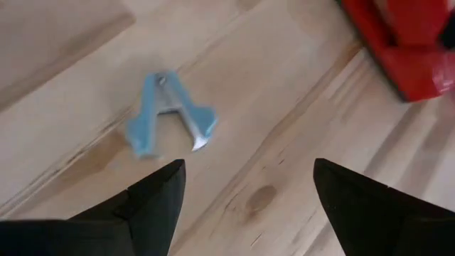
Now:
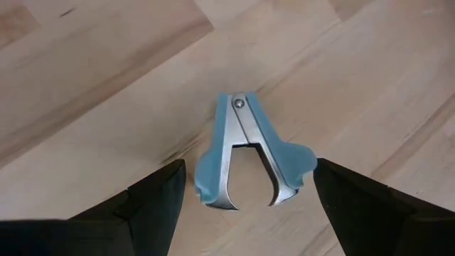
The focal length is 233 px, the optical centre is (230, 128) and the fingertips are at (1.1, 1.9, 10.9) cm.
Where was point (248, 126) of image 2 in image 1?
[170, 96]
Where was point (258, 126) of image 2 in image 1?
[177, 97]
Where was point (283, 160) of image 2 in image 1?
[197, 119]
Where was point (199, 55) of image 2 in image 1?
[125, 43]
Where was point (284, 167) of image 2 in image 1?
[199, 124]
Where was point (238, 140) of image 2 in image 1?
[162, 107]
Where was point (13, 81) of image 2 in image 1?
out of view
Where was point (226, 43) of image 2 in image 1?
[148, 33]
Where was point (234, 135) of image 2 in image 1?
[159, 104]
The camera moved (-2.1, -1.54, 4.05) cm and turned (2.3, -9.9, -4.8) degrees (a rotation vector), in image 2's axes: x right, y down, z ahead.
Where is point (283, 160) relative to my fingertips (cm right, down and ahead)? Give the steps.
Same point in image 1: (197, 119)
Lens distortion: small
With the camera's turn undone = (197, 119) rotated by (-2.3, 9.9, 4.8) degrees = (238, 127)
Parallax in x = 238 - 283 = -45 px
Pixels from centre = 238 - 230 = 8 px
Depth = (focal length * move right - pixels from centre * move ahead) / parallax = (233 * (-2.1) - 8 * 4.05) / (-45) = (-489.3 - 32.4) / (-45) = -521.7 / (-45) = 11.6 cm
Right of the camera = (x - centre x) * depth / focal length = (283 - 230) * 11.6 / 233 = 2.6 cm
Down from the camera = (y - centre y) * depth / focal length = (160 - 128) * 11.6 / 233 = 1.6 cm
From the fingertips = (right, down, depth) - fingertips = (2.6, 1.6, 11.6) - (1.1, 1.9, 10.9) = (1.5, -0.3, 0.7) cm
Between the fingers? maybe
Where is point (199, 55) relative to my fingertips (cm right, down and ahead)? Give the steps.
Same point in image 1: (125, 43)
Lens distortion: small
With the camera's turn undone = (125, 43) rotated by (-2.3, 9.9, 4.8) degrees = (178, 52)
Parallax in x = 178 - 199 = -21 px
Pixels from centre = 178 - 230 = -52 px
Depth = (focal length * move right - pixels from centre * move ahead) / parallax = (233 * (-2.1) - (-52) * 4.05) / (-21) = (-489.3 - (-210.6)) / (-21) = -278.7 / (-21) = 13.3 cm
Right of the camera = (x - centre x) * depth / focal length = (199 - 230) * 13.3 / 233 = -1.8 cm
Down from the camera = (y - centre y) * depth / focal length = (55 - 128) * 13.3 / 233 = -4.2 cm
From the fingertips = (right, down, depth) - fingertips = (-1.8, -4.2, 13.3) - (1.1, 1.9, 10.9) = (-2.9, -6.1, 2.4) cm
Between the fingers? no
